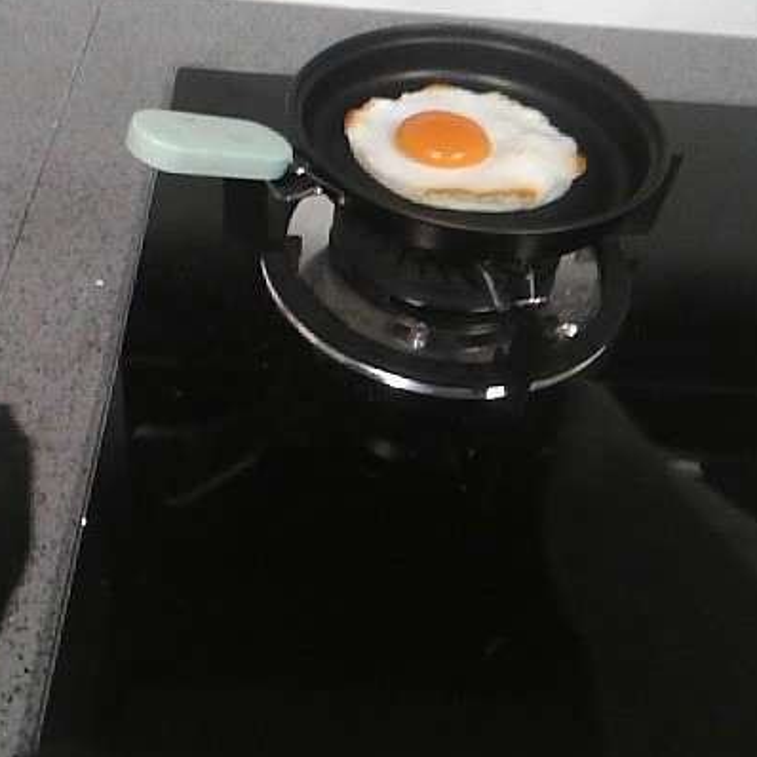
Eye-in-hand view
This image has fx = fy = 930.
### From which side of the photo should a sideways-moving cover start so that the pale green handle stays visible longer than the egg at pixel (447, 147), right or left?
right

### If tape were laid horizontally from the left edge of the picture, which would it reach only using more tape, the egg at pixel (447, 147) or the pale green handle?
the egg

